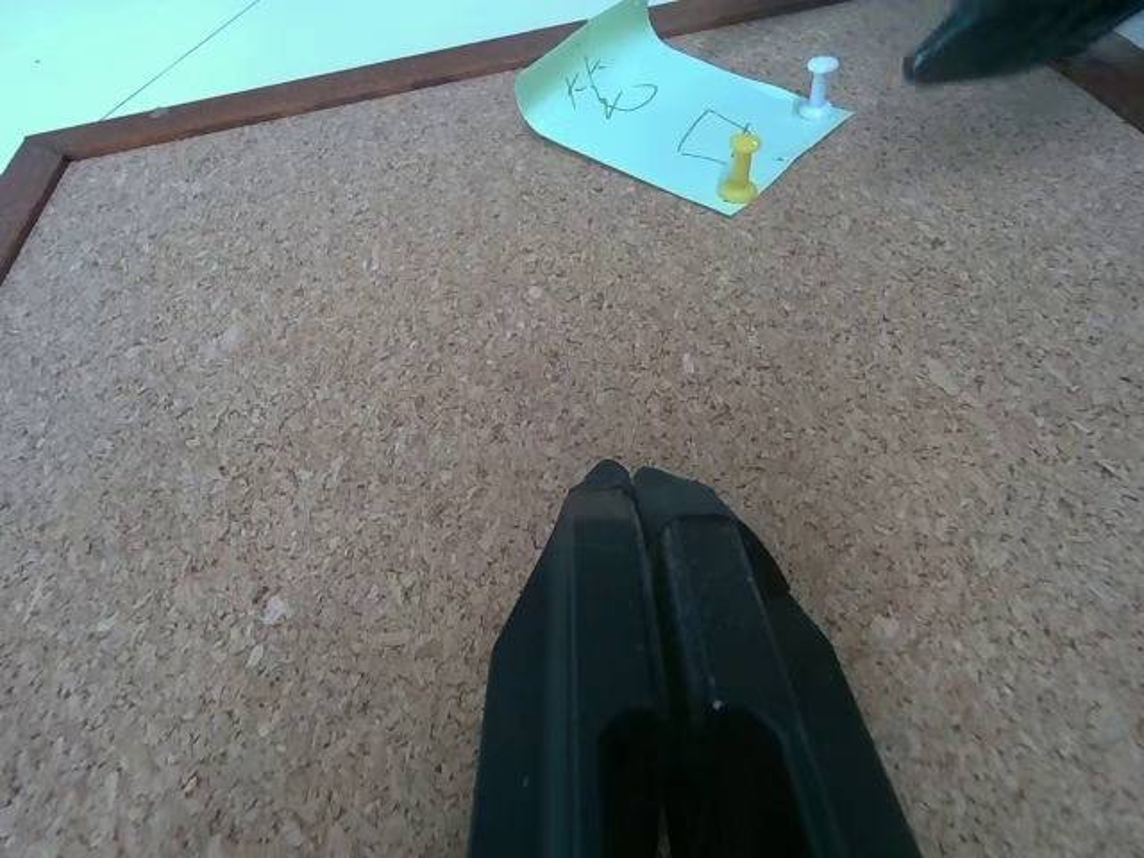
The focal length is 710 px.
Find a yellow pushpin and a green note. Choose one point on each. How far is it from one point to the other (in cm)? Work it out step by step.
Yellow pushpin: at (737, 188), depth ≈ 15.2 cm
Green note: at (617, 97), depth ≈ 18.2 cm
Gap in the image plane ≈ 4.2 cm
Depth gap = 18.2 − 15.2 = 3.0 cm
Straight-line distance = √(gap in the image plane² + depth gap²) = √(4.2² + 3.0²) = 5.2 cm
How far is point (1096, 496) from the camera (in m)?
0.098
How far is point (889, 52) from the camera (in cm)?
18.2
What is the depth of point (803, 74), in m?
0.181
